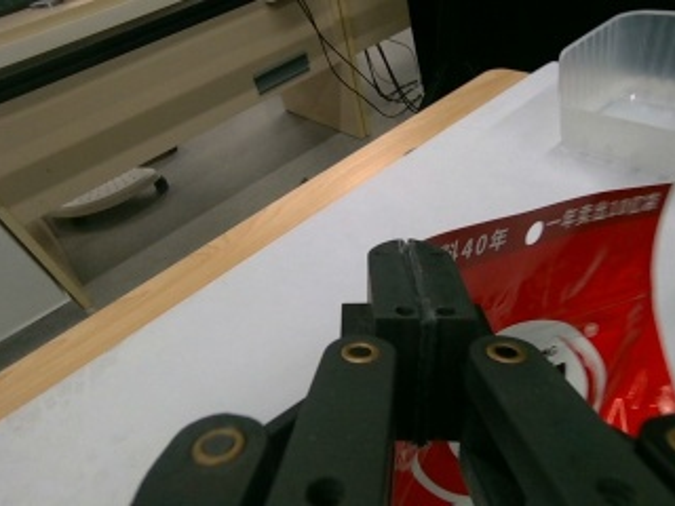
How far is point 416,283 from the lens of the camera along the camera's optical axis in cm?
9.5

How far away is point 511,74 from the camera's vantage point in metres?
0.648

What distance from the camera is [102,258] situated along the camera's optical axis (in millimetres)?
1593

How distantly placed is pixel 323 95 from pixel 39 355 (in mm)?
1601

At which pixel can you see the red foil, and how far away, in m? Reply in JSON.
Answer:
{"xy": [585, 306], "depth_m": 0.173}

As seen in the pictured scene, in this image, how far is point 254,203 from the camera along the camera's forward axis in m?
1.636

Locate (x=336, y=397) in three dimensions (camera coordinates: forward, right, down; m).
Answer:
(0.063, 0.000, 0.020)

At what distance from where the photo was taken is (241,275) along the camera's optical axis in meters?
0.428

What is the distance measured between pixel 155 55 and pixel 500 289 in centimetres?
133.4

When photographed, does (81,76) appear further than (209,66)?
No

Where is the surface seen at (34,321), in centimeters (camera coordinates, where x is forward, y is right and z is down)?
(133.2, -85.7, 19.5)

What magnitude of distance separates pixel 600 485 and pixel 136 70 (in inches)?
55.74

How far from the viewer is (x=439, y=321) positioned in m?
0.080

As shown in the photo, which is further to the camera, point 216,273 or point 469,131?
point 469,131

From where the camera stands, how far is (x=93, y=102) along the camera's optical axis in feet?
3.982

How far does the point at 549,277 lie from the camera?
0.168m

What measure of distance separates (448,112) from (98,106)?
3.313 feet

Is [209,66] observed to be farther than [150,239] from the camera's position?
No
